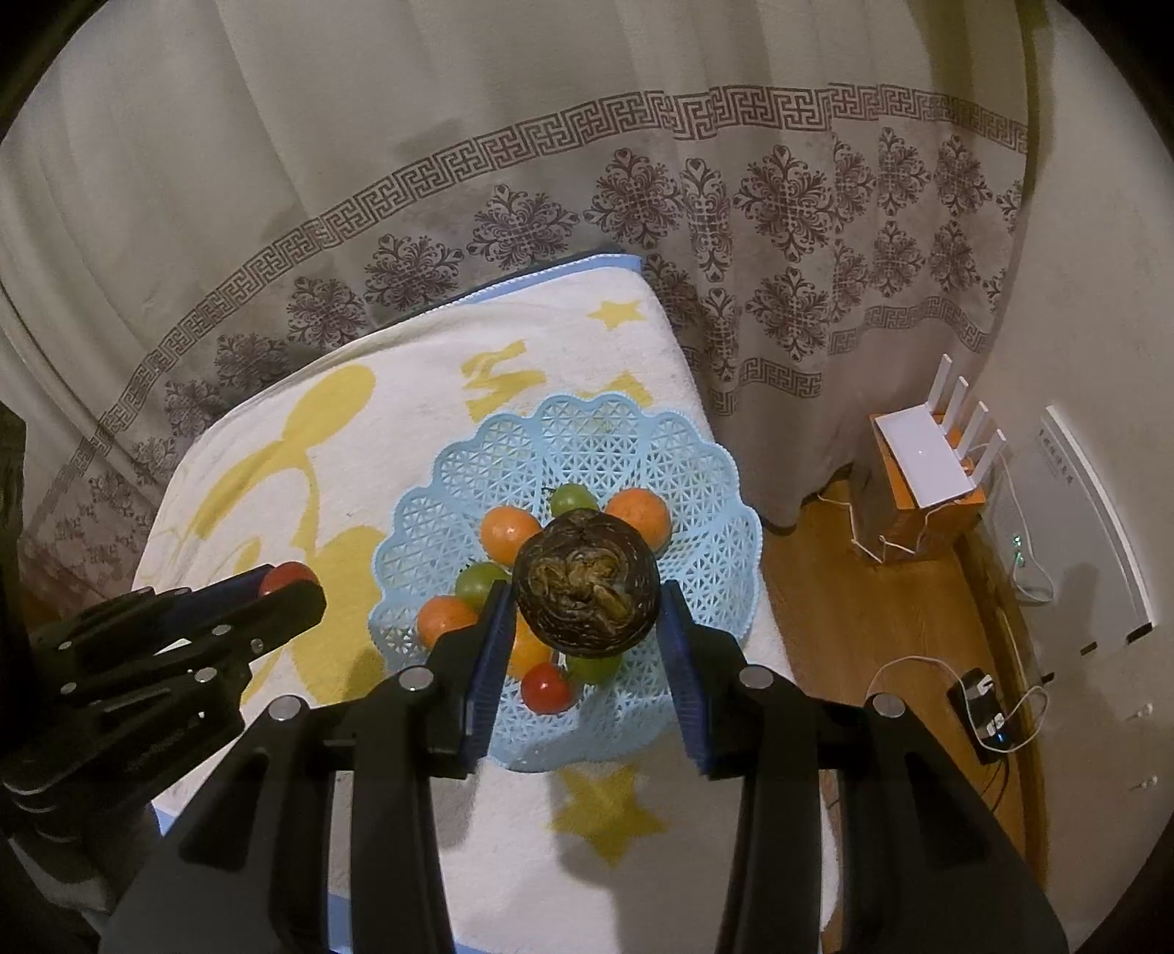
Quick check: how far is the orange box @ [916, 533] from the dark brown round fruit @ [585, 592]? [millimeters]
Just about 901 mm.
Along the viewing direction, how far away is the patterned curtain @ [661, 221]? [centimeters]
50.2 cm.
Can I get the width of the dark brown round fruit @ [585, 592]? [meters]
0.038 m, roughly.
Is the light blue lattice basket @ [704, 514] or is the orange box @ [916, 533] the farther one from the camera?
Farther: the orange box
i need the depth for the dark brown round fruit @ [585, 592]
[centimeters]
It's roughly 10.6 cm from the lens.
